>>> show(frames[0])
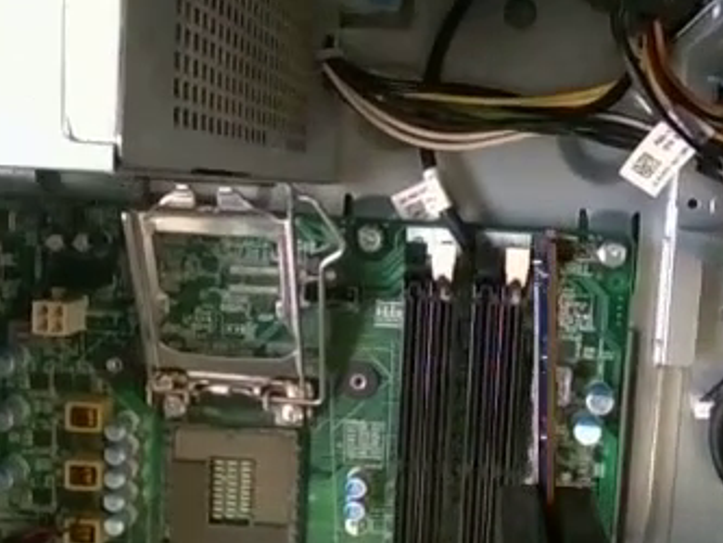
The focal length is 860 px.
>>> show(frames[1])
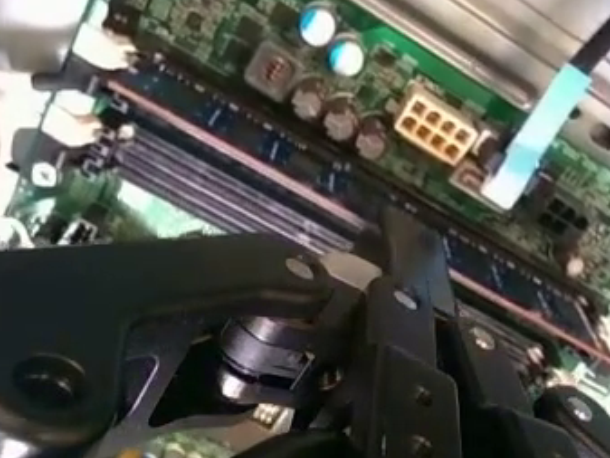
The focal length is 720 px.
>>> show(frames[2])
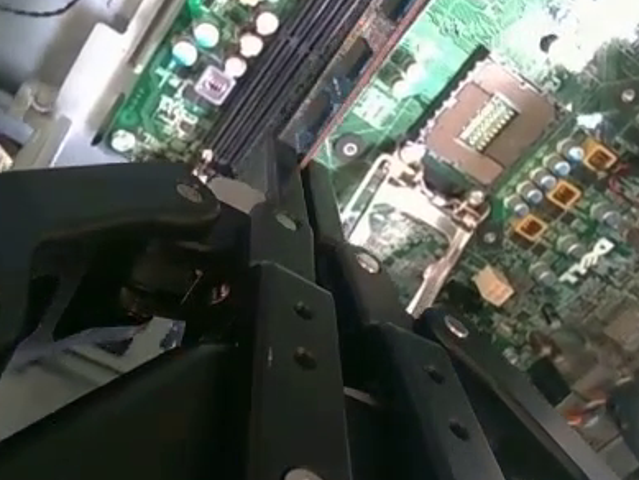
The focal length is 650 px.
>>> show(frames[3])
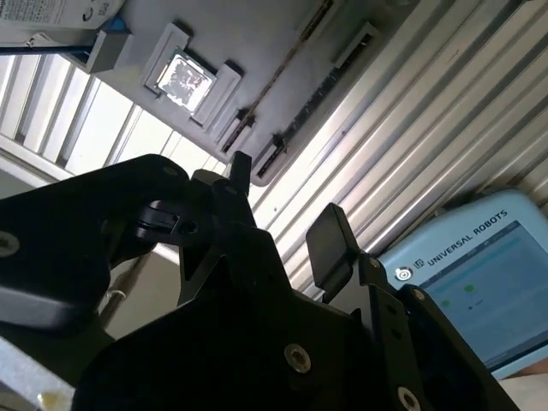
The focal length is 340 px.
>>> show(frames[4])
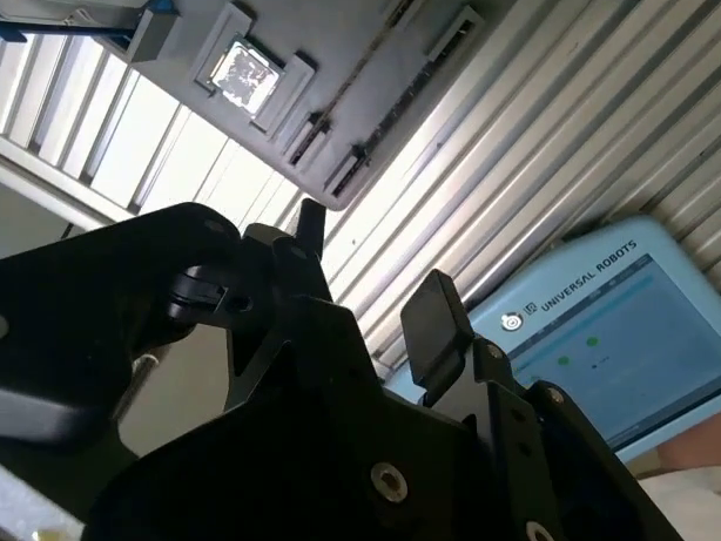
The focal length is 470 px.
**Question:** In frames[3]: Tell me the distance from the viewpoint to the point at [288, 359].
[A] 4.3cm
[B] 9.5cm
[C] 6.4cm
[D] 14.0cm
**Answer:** C

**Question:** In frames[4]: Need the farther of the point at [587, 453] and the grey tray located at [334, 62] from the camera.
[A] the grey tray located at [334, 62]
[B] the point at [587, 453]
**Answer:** A

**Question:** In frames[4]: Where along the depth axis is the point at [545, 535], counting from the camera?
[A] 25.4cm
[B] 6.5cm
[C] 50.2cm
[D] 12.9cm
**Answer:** B

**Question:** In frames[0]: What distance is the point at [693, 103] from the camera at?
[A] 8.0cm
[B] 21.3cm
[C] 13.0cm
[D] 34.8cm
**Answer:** B

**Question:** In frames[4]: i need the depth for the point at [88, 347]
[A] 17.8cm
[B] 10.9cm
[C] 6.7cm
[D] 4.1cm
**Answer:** C

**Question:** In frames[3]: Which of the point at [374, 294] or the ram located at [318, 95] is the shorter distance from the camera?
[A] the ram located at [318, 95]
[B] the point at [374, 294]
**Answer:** B

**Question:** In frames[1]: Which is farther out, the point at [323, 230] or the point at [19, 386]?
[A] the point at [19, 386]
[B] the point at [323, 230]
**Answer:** B

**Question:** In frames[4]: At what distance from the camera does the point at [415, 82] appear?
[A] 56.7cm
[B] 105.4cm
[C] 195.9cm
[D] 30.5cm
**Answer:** D

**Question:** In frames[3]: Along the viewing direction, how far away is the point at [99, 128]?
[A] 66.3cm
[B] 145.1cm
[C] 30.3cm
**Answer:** C

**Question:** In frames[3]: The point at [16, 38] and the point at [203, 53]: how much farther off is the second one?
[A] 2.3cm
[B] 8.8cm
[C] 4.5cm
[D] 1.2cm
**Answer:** B

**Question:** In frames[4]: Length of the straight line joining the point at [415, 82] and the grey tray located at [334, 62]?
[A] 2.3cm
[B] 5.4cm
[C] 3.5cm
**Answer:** B

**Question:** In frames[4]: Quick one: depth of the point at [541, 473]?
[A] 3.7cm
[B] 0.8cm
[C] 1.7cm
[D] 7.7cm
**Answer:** D

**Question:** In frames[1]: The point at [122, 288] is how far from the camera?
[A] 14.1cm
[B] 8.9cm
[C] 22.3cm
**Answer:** B

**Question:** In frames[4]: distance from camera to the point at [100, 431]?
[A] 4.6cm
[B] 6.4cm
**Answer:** B

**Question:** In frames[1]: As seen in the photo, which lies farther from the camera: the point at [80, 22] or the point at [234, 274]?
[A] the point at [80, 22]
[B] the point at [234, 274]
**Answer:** A

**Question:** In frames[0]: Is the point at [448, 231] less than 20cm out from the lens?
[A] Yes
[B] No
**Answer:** B

